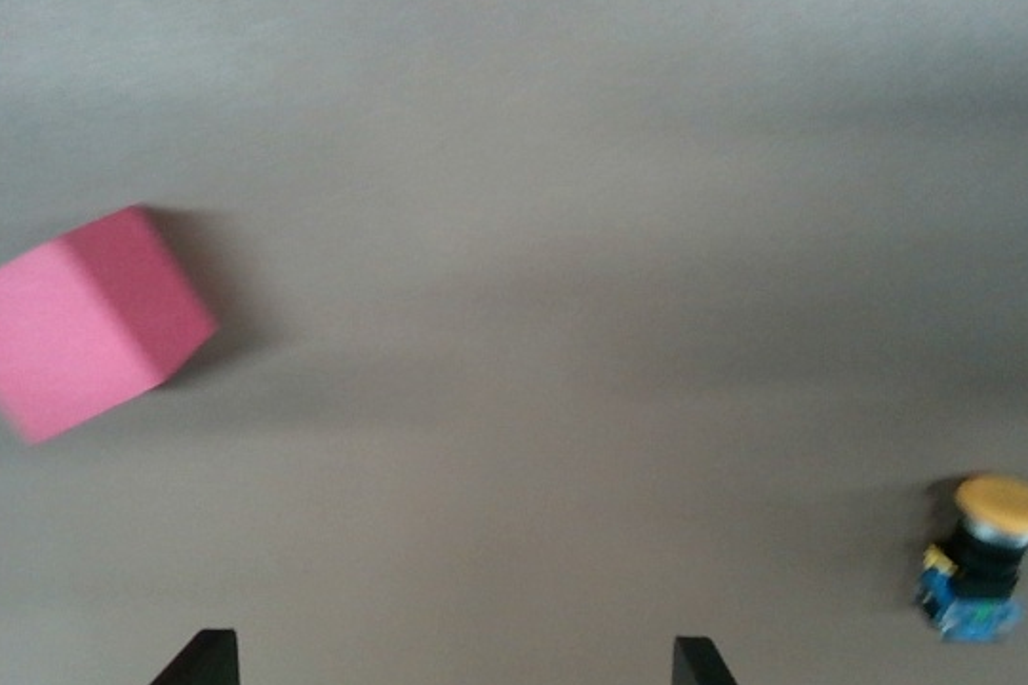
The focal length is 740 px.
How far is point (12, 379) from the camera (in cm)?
26.4
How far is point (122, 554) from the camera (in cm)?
36.9
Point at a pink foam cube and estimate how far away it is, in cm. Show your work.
Location: (88, 318)
Opposite edges: (31, 249), (114, 403)
Apparent span = sqrt((114 - 31)^2 + (403 - 249)^2) = 175 px
Physical span ≈ 5.8 cm
Distance from the camera = focal length * physical span / apparent span = 740 * 5.8 / 175 = 24.5 cm
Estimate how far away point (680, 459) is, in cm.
34.4
